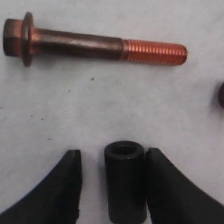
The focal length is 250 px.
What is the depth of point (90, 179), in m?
0.127
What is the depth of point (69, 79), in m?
0.114
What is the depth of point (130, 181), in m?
0.110
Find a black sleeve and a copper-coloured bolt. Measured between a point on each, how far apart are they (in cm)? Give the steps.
Black sleeve: at (125, 180), depth ~ 11.1 cm
Copper-coloured bolt: at (94, 42), depth ~ 10.3 cm
Offset in the image plane ~ 6.1 cm
Depth offset = 11.1 - 10.3 = 0.8 cm
Straight-line distance = sqrt(offset in the image plane**2 + depth offset**2) = sqrt(6.1**2 + 0.8**2) = 6.2 cm
